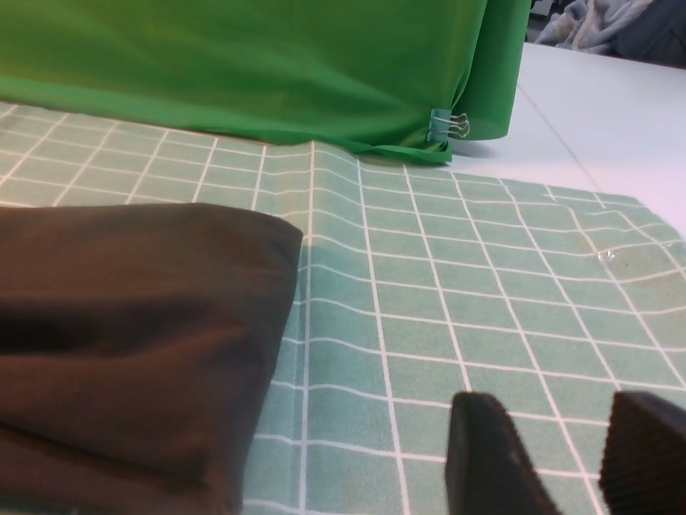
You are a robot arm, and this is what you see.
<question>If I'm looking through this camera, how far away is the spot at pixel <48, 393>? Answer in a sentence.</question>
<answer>In camera coordinates, the spot at pixel <48, 393> has a depth of 26.7 centimeters.</answer>
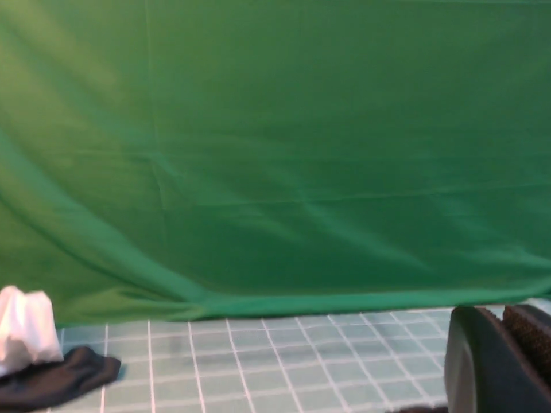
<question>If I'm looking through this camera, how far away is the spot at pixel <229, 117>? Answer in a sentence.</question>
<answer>In camera coordinates, the spot at pixel <229, 117> has a depth of 61.0 centimeters.</answer>
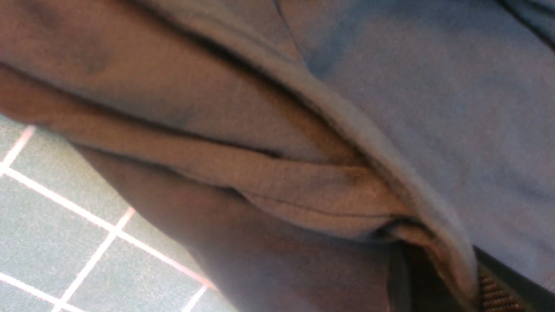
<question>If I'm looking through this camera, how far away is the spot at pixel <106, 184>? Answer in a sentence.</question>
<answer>In camera coordinates, the spot at pixel <106, 184> has a depth of 15.8 centimeters.</answer>
